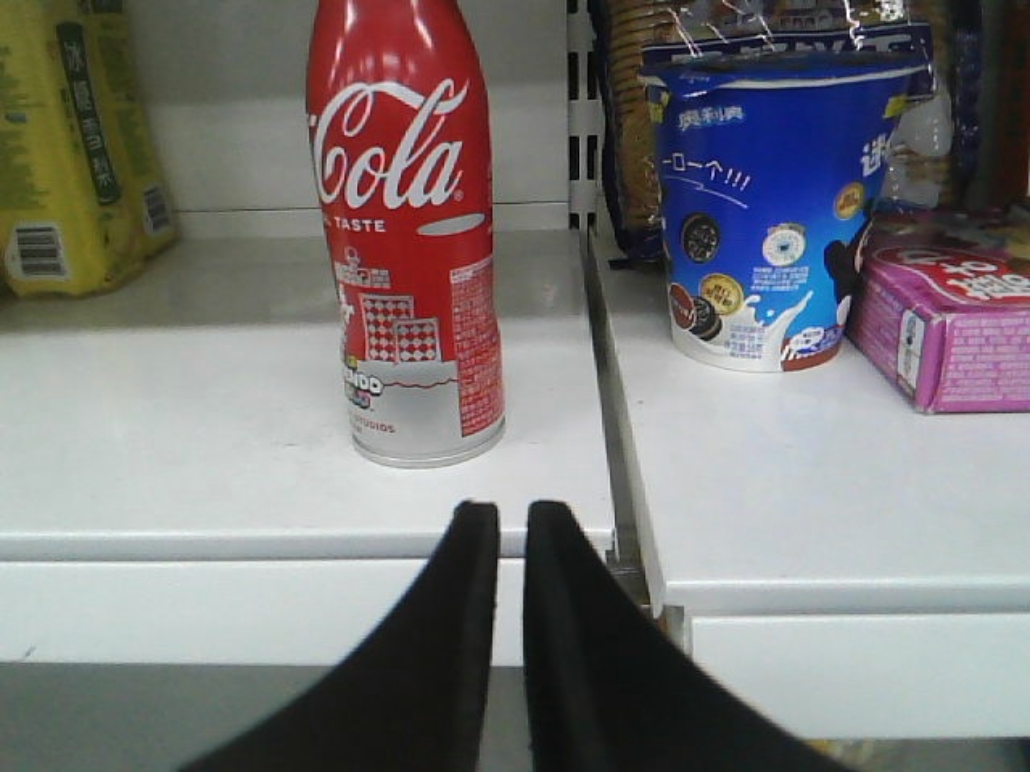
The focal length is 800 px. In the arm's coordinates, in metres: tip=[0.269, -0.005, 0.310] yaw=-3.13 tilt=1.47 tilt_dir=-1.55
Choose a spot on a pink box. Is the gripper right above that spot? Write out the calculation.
Pink box: pixel (950, 314)
Spot straight below the gripper: (515, 559)
Gap right in the picture: about 0.138 m
Gap up in the picture: about 0.137 m
Picture right, in the arm's axes = (cos(yaw), sin(yaw)) = (cos(-3.13), sin(-3.13)) = (-1.000, -0.012)
Picture up, in the arm's axes = (-sin(yaw), cos(yaw)) = (0.012, -1.000)
Move = gap right * picture right + gap up * picture up = 0.138 * (-1.000, -0.012) + 0.137 * (0.012, -1.000) = (-0.136, -0.139) m
Goal = tip + move = (0.269, -0.005) + (-0.136, -0.139) = (0.133, -0.144) m
Length of the move = sqrt((-0.136)^2 + (-0.139)^2) = 0.194 m
Lined up (within 0.02 m)? 0.194 >= 0.02, so no
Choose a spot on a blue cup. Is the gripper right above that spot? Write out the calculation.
Blue cup: pixel (757, 209)
Spot straight below the gripper: (515, 559)
Gap right in the picture: about 0.084 m
Gap up in the picture: about 0.173 m
Picture right, in the arm's axes = (cos(yaw), sin(yaw)) = (cos(-3.13), sin(-3.13)) = (-1.000, -0.012)
Picture up, in the arm's axes = (-sin(yaw), cos(yaw)) = (0.012, -1.000)
Move = gap right * picture right + gap up * picture up = 0.084 * (-1.000, -0.012) + 0.173 * (0.012, -1.000) = (-0.082, -0.174) m
Goal = tip + move = (0.269, -0.005) + (-0.082, -0.174) = (0.187, -0.179) m
Length of the move = sqrt((-0.082)^2 + (-0.174)^2) = 0.192 m
Lined up (within 0.02 m)? 0.192 >= 0.02, so no
